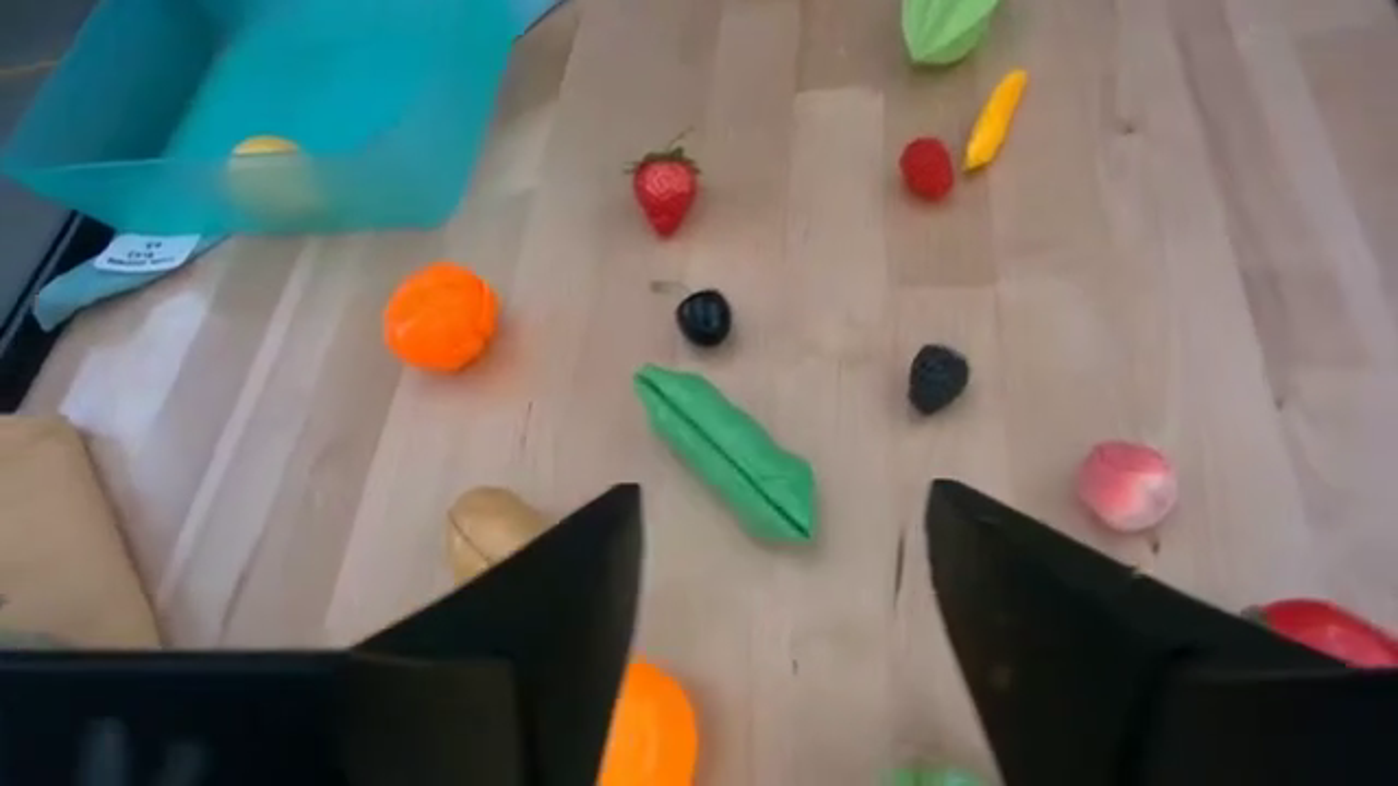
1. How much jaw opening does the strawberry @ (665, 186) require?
3.3 centimetres
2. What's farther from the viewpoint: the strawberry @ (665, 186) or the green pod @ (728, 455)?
the strawberry
